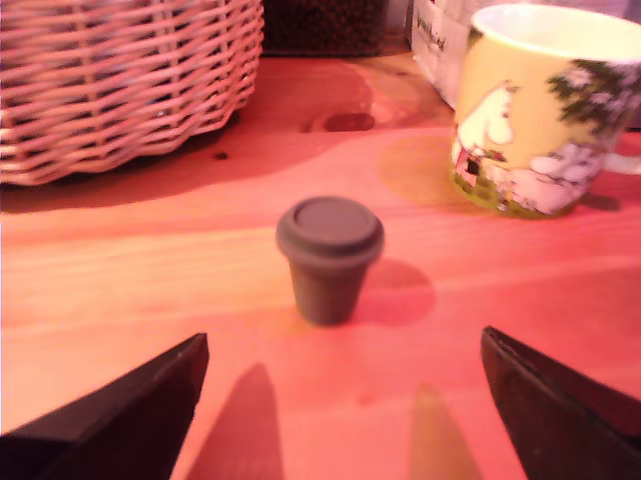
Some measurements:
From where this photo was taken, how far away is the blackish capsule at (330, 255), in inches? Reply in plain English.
Relative to the camera, the blackish capsule at (330, 255) sits at a depth of 5.3 in.
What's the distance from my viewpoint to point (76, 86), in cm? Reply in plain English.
The camera sees point (76, 86) at a depth of 18.4 cm.
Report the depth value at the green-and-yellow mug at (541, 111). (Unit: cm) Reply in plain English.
The z-distance from the camera to the green-and-yellow mug at (541, 111) is 18.6 cm.
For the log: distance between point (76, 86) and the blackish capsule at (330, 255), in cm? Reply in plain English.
The 3D distance between point (76, 86) and the blackish capsule at (330, 255) comes to 13.2 cm.
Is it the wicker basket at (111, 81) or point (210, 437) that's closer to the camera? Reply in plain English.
Between the wicker basket at (111, 81) and point (210, 437), the one that comes first in depth is point (210, 437).
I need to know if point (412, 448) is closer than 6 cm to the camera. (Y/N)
N
